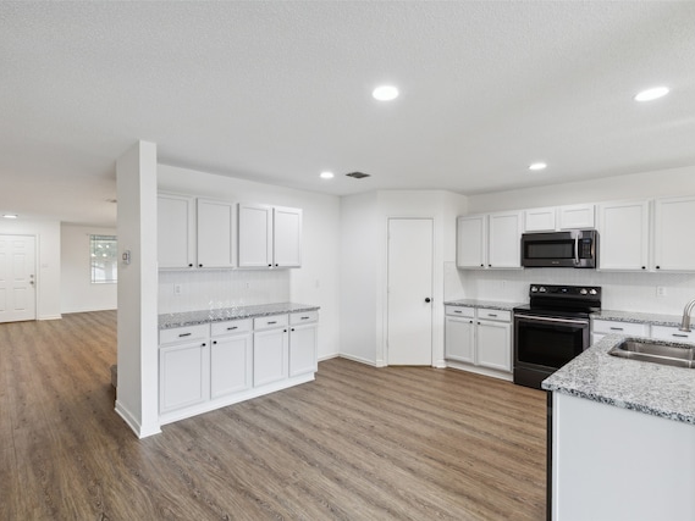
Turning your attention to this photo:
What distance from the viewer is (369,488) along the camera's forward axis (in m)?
2.42

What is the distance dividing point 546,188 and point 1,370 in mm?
7606

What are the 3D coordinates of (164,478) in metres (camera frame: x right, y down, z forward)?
(-1.24, 1.48, 2.52)

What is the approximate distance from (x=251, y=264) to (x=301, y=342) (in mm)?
1095

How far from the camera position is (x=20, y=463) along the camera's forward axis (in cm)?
271

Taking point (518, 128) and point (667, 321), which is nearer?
point (518, 128)

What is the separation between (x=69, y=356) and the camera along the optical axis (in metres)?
5.63

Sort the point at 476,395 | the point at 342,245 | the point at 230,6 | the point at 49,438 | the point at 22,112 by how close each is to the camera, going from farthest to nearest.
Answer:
the point at 342,245 → the point at 476,395 → the point at 49,438 → the point at 22,112 → the point at 230,6

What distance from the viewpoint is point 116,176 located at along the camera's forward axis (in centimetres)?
405

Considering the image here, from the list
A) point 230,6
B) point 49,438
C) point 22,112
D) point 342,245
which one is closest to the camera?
point 230,6

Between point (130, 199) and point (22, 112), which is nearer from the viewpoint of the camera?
point (22, 112)

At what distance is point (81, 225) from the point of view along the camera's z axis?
31.8 feet

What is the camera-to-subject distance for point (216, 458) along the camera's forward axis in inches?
109

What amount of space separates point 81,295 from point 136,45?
34.0ft

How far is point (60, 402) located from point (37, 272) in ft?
21.8

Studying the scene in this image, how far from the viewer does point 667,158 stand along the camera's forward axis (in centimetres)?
357

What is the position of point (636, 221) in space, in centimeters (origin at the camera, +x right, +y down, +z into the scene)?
(307, -41, 396)

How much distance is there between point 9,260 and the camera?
8.42m

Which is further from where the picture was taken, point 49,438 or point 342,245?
point 342,245

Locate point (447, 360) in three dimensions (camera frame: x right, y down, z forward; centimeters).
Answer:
(138, 139, 514)

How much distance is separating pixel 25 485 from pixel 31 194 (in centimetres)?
454

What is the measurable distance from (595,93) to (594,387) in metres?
1.70

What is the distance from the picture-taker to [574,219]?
4353 millimetres
